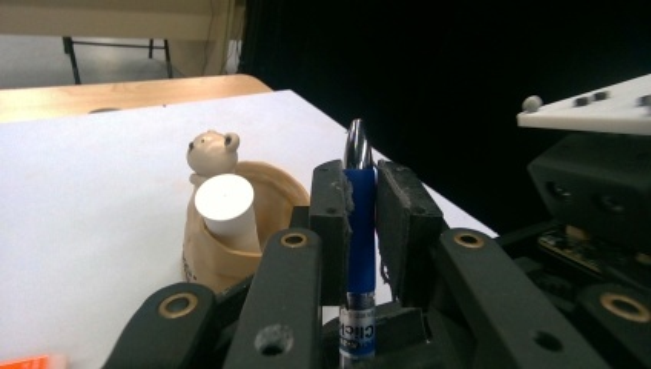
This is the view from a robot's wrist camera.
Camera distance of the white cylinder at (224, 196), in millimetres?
155 mm
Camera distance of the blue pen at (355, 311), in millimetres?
88 mm
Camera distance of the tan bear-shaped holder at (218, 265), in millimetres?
162 mm
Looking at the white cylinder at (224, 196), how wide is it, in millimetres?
22 mm
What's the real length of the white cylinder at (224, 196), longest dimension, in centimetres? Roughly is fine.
4 cm
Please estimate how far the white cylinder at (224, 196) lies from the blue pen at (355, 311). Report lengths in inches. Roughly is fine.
4 in
